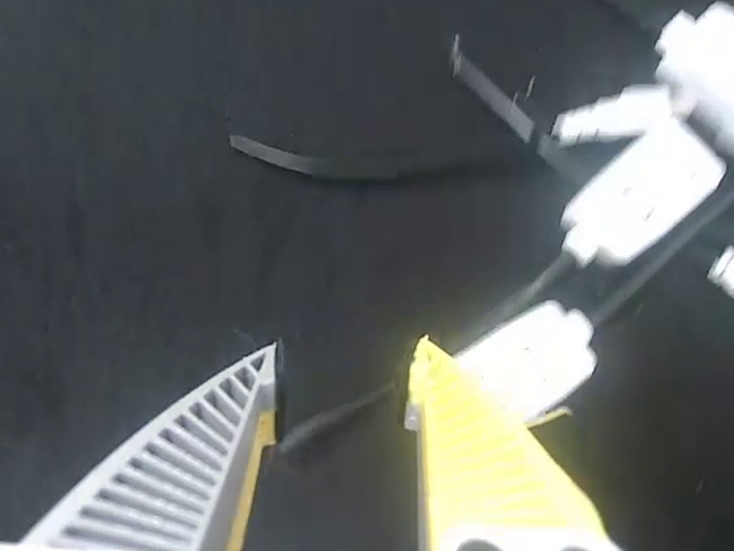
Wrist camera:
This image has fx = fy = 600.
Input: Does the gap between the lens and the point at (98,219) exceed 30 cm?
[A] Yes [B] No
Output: [B]
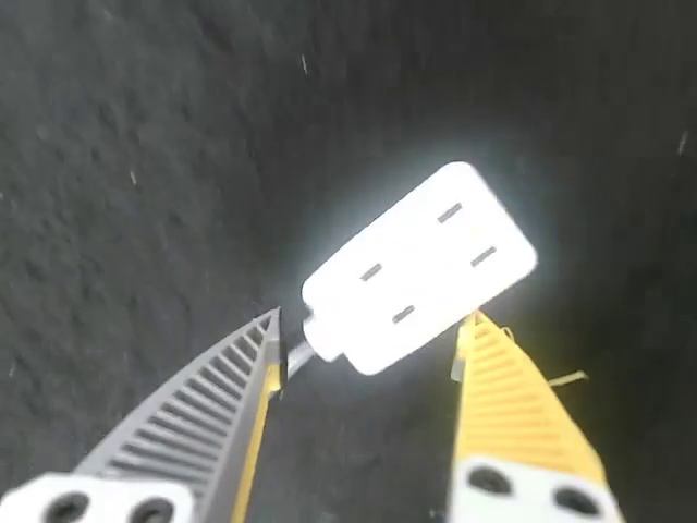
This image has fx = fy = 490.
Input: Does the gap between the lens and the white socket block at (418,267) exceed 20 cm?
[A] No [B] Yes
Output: [A]
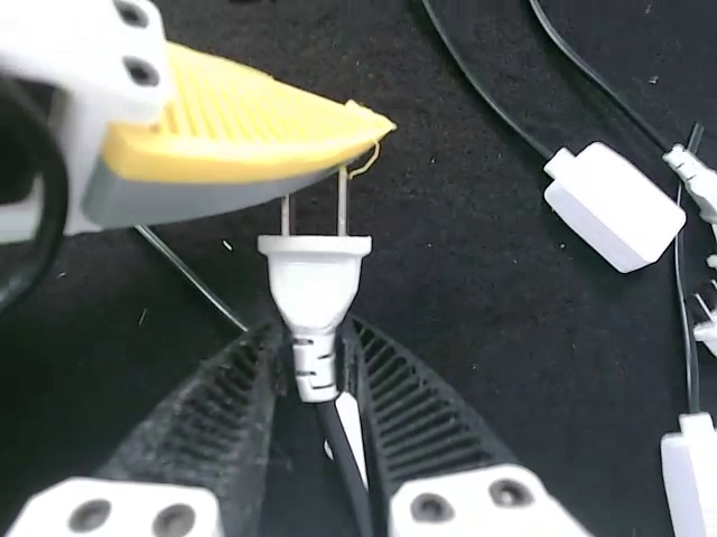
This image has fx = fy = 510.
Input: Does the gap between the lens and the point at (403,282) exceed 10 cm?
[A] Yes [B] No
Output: [A]
